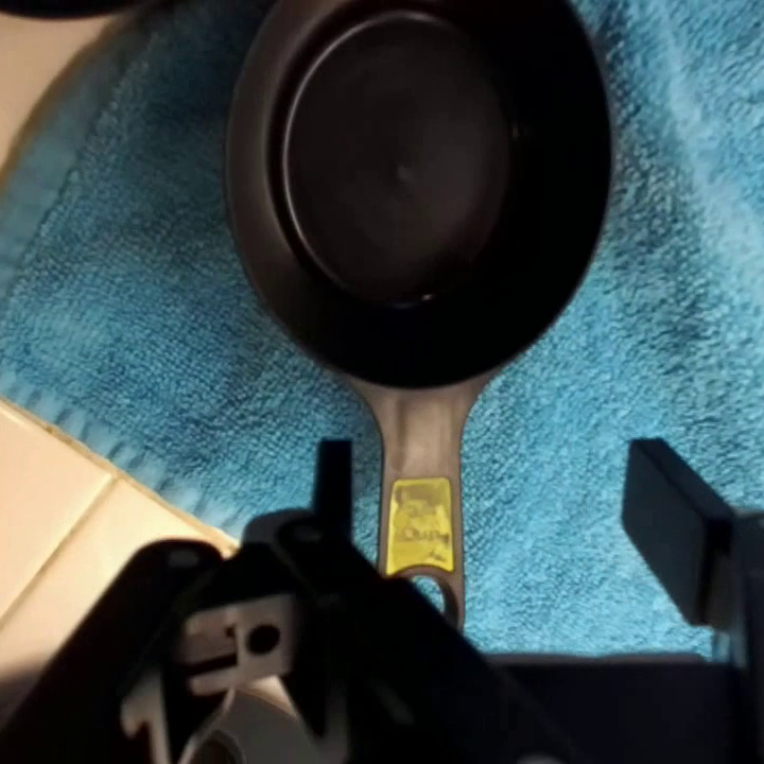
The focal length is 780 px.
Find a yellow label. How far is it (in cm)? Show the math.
Pixel: (420, 525)
Opposite edges: (415, 479), (418, 566)
Apparent size = √((418 - 415)² + (566 - 479)²) = 87 px
Physical size ≈ 2.0 cm
Distance from the camera = focal length · physical size / apparent size = 780 · 2.0 / 87 = 17.9 cm
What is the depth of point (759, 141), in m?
0.201
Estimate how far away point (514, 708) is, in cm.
7.7
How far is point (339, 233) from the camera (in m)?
0.195
